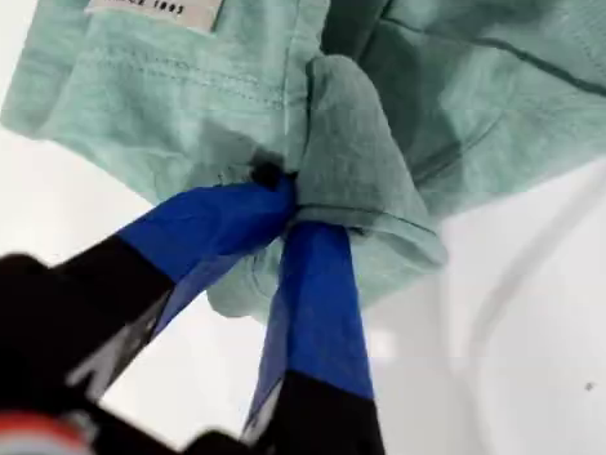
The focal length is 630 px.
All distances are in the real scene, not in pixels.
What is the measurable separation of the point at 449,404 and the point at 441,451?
2.2cm

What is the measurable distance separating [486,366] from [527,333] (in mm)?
21

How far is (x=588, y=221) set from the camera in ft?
0.661

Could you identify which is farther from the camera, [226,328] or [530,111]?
[226,328]

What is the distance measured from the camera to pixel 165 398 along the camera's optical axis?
1.016 feet

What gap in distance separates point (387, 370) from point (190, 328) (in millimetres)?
96

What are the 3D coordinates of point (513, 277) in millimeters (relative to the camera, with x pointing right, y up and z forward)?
(71, -17, 215)

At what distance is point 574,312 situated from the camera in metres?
0.212

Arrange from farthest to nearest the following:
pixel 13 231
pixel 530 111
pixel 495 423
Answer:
pixel 13 231
pixel 495 423
pixel 530 111

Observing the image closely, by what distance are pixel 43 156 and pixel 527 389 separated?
0.238 meters

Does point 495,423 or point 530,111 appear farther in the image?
point 495,423

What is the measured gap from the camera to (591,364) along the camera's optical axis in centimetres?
21.6

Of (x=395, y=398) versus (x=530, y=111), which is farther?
(x=395, y=398)

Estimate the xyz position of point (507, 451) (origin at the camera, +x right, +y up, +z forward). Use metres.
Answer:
(0.076, -0.084, 0.238)

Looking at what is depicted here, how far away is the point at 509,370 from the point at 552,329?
0.073ft

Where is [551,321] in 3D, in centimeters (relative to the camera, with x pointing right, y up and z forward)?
(8.4, -3.2, 21.6)

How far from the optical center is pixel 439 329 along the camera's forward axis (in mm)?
232

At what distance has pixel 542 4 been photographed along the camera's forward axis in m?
0.164

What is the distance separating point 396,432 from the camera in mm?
254

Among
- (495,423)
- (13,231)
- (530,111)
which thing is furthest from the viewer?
(13,231)

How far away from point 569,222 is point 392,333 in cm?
7.6

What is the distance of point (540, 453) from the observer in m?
0.233

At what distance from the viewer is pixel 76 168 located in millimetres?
298
